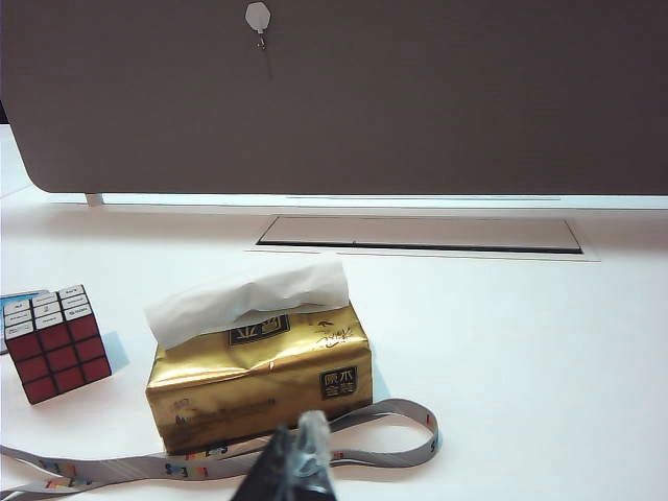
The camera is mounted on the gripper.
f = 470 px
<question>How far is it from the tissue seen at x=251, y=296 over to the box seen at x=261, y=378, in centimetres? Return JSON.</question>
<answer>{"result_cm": 5.3}</answer>
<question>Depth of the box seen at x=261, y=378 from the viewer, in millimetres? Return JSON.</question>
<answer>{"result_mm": 284}</answer>
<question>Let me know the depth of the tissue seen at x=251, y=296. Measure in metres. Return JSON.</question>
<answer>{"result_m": 0.306}</answer>
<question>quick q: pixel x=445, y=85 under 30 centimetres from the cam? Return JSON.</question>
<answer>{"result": false}</answer>
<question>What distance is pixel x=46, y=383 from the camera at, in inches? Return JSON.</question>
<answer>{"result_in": 13.7}</answer>
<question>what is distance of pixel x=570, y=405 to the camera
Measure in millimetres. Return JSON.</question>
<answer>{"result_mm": 319}</answer>
